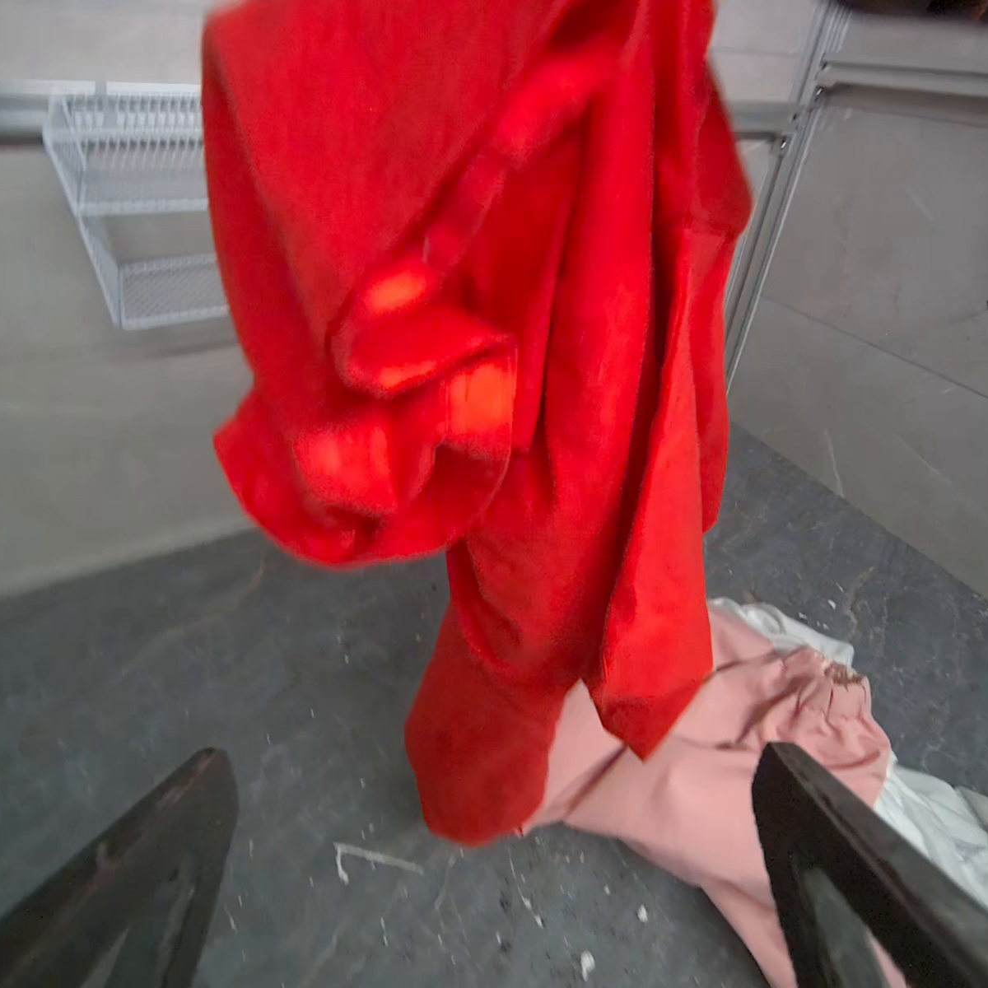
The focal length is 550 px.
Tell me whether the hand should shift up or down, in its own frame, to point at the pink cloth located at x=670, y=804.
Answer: down
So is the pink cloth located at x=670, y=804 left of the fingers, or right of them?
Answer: right
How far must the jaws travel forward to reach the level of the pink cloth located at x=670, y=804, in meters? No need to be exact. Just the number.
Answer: 0.18
